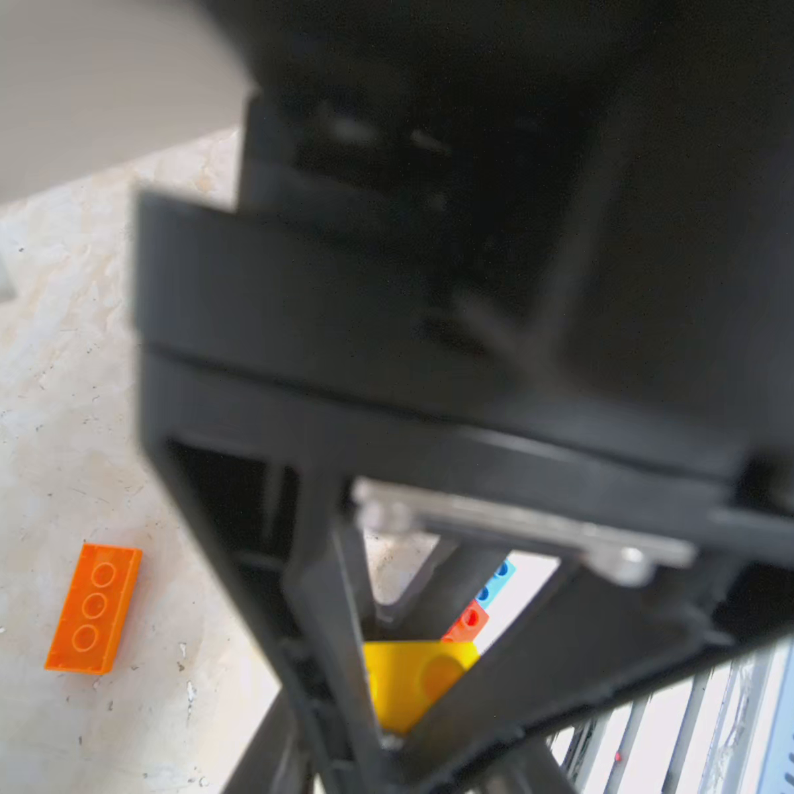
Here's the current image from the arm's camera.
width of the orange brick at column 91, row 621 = 1.4 in
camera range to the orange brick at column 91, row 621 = 9.6 in
